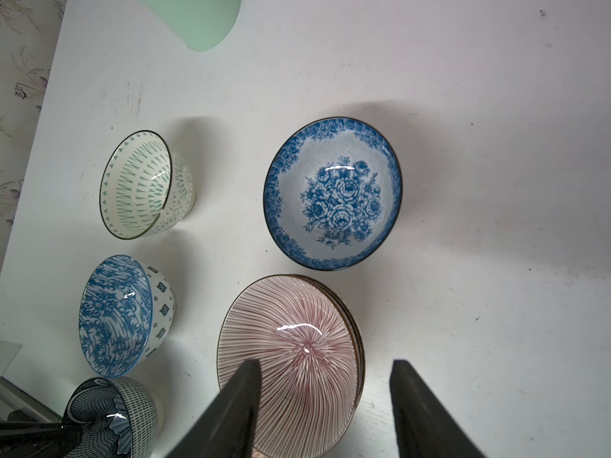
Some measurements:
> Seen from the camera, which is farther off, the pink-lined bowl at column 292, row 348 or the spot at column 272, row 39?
The spot at column 272, row 39 lies farther out.
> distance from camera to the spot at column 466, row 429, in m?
Maybe 0.191 m.
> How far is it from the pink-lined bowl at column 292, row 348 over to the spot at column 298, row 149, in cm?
Roughly 16.4 cm.
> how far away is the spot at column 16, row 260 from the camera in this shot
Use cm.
Around 49.8 cm.
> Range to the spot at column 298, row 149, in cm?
23.2 cm from the camera.
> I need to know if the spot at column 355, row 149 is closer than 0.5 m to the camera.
Yes.
